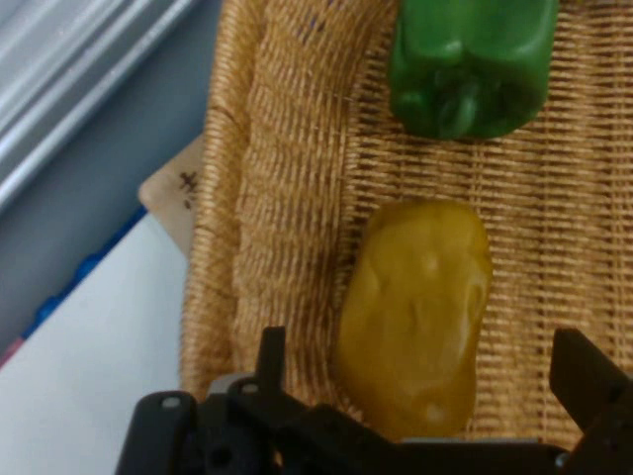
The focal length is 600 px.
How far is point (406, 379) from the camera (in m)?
0.208
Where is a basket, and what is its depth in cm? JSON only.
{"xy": [268, 198], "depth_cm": 25.3}
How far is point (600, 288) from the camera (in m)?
0.245
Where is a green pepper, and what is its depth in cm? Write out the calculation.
Pixel: (474, 60)
Edge pixels: (389, 69), (549, 69)
Size in the image = 549 - 389 = 160 px
Real size ≈ 5.8 cm
Distance from the camera = focal length · real size / size in the image = 600 · 5.8 / 160 = 21.8 cm
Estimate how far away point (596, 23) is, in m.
0.263
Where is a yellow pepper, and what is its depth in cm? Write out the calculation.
Pixel: (415, 312)
Edge pixels: (340, 309), (480, 328)
Size in the image = √((480 - 340)² + (328 - 309)²) = 141 px
Real size ≈ 5.0 cm
Distance from the camera = focal length · real size / size in the image = 600 · 5.0 / 141 = 21.3 cm
